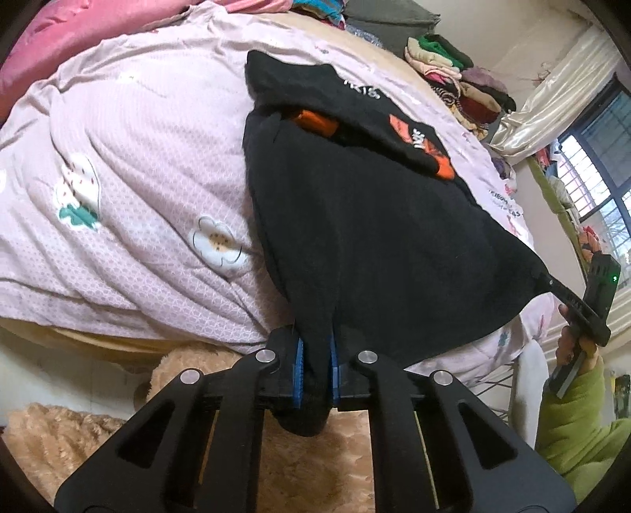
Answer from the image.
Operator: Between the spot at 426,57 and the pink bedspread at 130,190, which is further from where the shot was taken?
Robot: spot at 426,57
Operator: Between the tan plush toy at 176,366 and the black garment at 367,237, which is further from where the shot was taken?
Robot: black garment
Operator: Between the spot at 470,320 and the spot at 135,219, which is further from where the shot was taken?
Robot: spot at 470,320
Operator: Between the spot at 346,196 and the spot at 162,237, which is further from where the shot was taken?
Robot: spot at 346,196
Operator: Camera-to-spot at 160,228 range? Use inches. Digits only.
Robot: 4.9
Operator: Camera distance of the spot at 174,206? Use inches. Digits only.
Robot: 5.0
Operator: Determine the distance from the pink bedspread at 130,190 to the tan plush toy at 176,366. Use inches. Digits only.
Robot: 4.9
